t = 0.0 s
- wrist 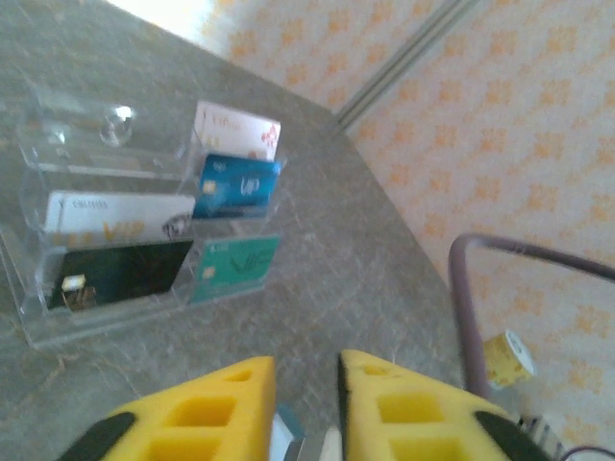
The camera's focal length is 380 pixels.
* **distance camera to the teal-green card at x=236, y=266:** 318 mm
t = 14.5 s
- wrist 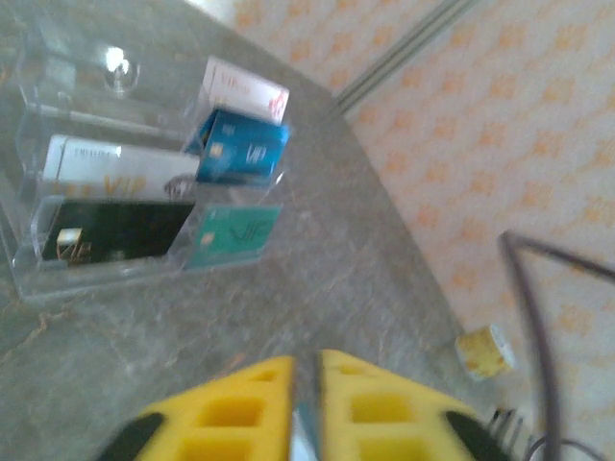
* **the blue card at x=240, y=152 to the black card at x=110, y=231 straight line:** 116 mm
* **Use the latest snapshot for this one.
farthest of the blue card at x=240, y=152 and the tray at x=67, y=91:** the blue card
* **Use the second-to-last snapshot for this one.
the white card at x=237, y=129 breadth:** 36 mm
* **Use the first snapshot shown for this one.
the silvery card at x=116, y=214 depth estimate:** 221 mm
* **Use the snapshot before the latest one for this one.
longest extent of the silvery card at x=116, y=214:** 90 mm
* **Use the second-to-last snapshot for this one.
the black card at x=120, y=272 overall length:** 79 mm
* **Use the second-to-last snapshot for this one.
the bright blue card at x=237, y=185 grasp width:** 52 mm
